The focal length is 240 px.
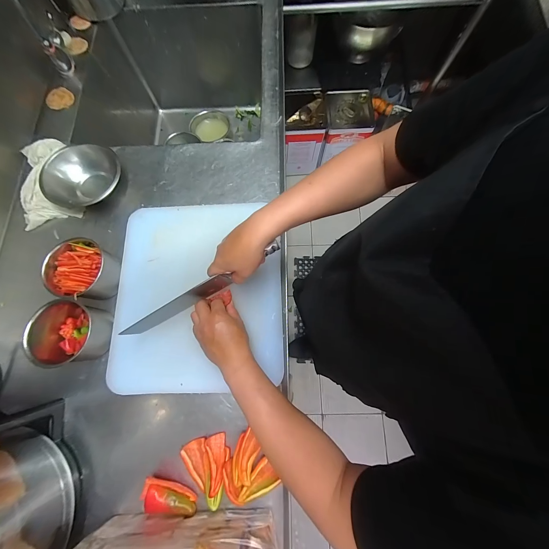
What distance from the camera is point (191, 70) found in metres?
0.91

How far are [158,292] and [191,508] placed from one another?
39.7 cm

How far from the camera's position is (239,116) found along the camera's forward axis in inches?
41.44

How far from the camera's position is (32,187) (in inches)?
22.85

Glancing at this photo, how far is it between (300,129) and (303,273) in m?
0.73

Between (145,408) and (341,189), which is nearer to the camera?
(341,189)

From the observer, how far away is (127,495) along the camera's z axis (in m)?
0.45

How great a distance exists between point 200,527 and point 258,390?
250 millimetres

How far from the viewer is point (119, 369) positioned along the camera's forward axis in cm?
45.3

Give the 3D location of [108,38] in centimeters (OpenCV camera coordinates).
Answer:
(-54.7, -77.4, 78.9)

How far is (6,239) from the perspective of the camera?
560 mm

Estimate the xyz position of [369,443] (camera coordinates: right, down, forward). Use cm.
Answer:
(45.0, 79.9, 113.3)

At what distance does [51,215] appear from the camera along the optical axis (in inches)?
22.85

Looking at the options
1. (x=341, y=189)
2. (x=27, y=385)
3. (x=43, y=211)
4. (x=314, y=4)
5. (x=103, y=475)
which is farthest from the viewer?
(x=314, y=4)

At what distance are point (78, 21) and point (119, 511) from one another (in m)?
1.27

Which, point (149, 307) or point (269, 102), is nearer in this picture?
point (149, 307)

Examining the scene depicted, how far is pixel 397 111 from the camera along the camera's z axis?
1.18m

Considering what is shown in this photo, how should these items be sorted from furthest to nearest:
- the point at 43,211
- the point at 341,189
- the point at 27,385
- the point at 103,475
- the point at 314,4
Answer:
1. the point at 314,4
2. the point at 43,211
3. the point at 27,385
4. the point at 103,475
5. the point at 341,189

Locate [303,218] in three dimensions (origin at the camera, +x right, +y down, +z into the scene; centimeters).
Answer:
(4.5, -8.6, 37.0)

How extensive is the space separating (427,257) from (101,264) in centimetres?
56.3

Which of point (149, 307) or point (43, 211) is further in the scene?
point (43, 211)

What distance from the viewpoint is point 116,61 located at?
0.85 m

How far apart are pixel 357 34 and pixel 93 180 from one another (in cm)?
122.0
